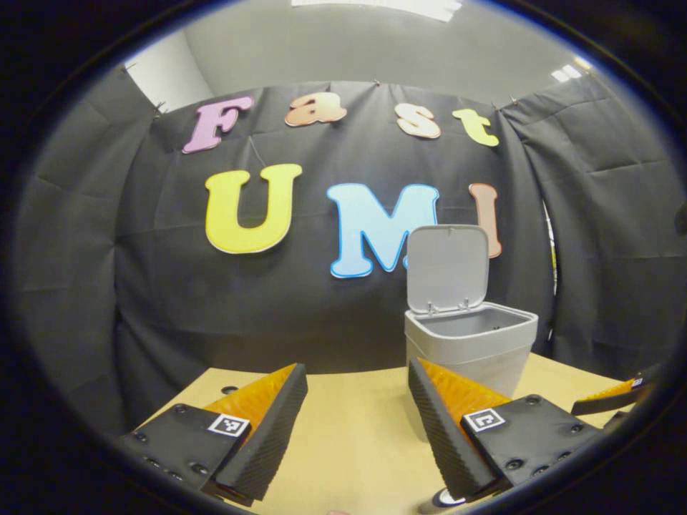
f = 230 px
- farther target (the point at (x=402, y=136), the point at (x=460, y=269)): point at (x=402, y=136)
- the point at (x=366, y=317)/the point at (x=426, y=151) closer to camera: point at (x=366, y=317)
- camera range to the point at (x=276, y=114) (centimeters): 80.1
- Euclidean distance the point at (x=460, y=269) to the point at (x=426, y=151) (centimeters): 65.4
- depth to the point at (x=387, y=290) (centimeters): 73.2
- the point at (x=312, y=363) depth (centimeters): 70.1
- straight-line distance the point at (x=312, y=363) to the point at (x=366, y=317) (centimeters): 26.2
